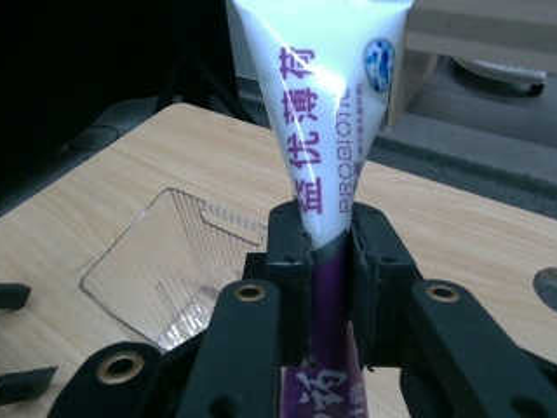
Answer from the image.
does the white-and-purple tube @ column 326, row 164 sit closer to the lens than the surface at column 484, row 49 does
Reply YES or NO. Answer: YES
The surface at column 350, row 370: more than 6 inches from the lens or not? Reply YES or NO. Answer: NO
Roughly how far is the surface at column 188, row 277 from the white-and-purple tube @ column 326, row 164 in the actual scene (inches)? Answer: About 10.6 inches
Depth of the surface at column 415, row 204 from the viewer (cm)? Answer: About 40.1 centimeters
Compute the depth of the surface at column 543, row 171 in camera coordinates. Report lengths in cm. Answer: About 123.4 centimeters
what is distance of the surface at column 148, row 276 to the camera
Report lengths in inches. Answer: About 11.3 inches
